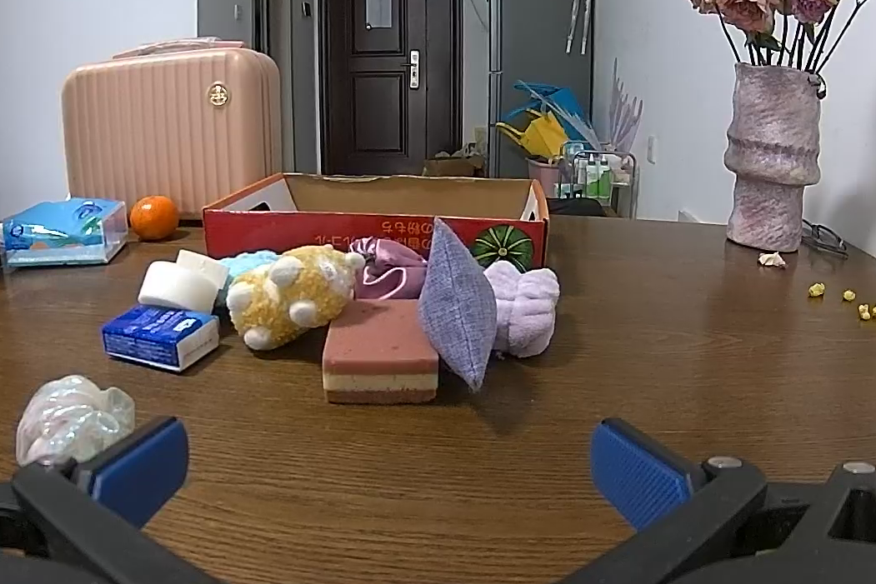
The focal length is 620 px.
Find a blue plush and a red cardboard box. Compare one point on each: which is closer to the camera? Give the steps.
Blue plush: at (457, 305), depth ≈ 34.1 cm
Red cardboard box: at (239, 229), depth ≈ 58.5 cm
Depths: 34.1 < 58.5
Answer: blue plush
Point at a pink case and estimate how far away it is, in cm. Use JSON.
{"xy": [183, 124], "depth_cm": 77.7}
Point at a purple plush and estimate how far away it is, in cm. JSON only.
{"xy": [392, 274], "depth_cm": 47.6}
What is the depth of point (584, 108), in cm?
314.0
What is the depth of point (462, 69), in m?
4.844
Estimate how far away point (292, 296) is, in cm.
41.1
